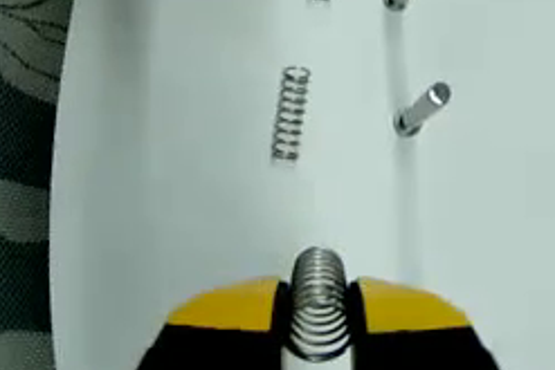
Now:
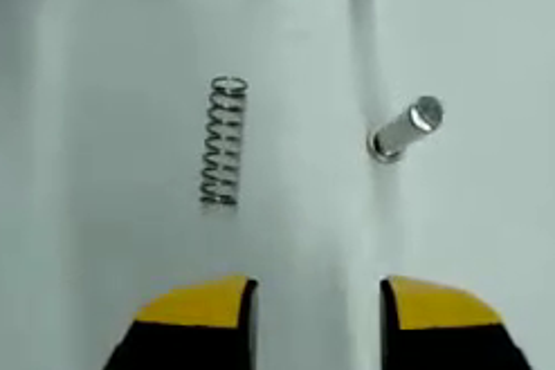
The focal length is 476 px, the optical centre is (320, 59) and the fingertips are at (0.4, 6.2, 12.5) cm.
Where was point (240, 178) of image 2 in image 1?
[301, 141]
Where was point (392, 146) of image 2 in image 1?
[412, 123]
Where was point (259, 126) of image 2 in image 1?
[316, 107]
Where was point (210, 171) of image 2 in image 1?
[279, 134]
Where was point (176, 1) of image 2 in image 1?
[257, 11]
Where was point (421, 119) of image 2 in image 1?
[436, 97]
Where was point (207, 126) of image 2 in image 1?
[279, 103]
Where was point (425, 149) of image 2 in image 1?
[435, 128]
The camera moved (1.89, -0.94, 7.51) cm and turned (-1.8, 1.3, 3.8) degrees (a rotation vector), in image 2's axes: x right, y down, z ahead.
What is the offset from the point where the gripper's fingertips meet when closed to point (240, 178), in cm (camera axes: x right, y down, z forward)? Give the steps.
Match in image 1: (301, 141)
Lens distortion: small
Corrected for the turn = (301, 141) rotated by (1.8, -1.3, -3.8) degrees = (295, 127)
Shift in x = 295 − 240 = 55 px
Pixels from centre = 295 − 320 = -25 px
Depth = (focal length × move right − pixels from centre × move ahead) ÷ shift = (476 × 1.89 − (-25) × 7.51) ÷ 55 = (899.64 − (-187.75)) ÷ 55 = 1087.39 ÷ 55 = 19.8 cm
Right of the camera ≈ -3.5 cm
Down from the camera ≈ 5.1 cm
Offset = (right, down, depth) − fingertips = (-3.5, 5.1, 19.8) − (0.4, 6.2, 12.5) = (-3.9, -1.1, 7.3) cm
If I closed now, would that point be between the fingertips? no
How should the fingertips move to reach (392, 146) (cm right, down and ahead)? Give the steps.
Match in image 1: (412, 123)
Lens distortion: small
Corrected for the turn = (412, 123) rotated by (1.8, -1.3, -3.8) degrees = (404, 102)
Shift in y = 102 − 146 = -44 px
Pixels from centre = 102 − 59 = 43 px
Depth = (focal length × move down − pixels from centre × move ahead) ÷ shift = (476 × (-0.94) − 43 × 7.51) ÷ (-44) = (-447.44 − 322.93) ÷ (-44) = -770.37 ÷ (-44) = 17.5 cm
Right of the camera = (x − centre x) × depth ÷ focal length = (392 − 320) × 17.5 ÷ 476 = 2.6 cm
Down from the camera = (y − centre y) × depth ÷ focal length = (146 − 59) × 17.5 ÷ 476 = 3.2 cm
Offset = (right, down, depth) − fingertips = (2.6, 3.2, 17.5) − (0.4, 6.2, 12.5) = (2.2, -3.0, 5.0) cm
If I closed now, would that point be between the fingertips? no
